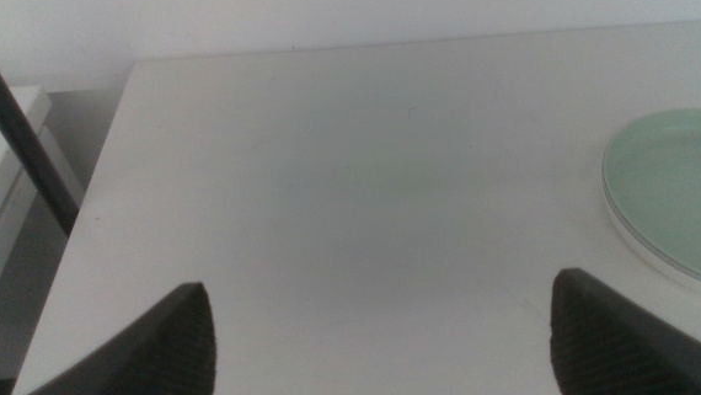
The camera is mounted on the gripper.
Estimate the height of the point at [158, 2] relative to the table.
5.8 centimeters
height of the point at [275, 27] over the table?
2.3 centimeters
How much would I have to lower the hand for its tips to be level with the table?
22.3 centimeters
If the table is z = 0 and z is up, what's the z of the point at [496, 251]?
0.0 centimeters
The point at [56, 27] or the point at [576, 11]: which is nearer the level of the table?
the point at [576, 11]
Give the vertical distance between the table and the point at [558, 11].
1.8 centimeters
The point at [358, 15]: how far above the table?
3.1 centimeters
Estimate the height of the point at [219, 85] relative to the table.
0.0 centimeters
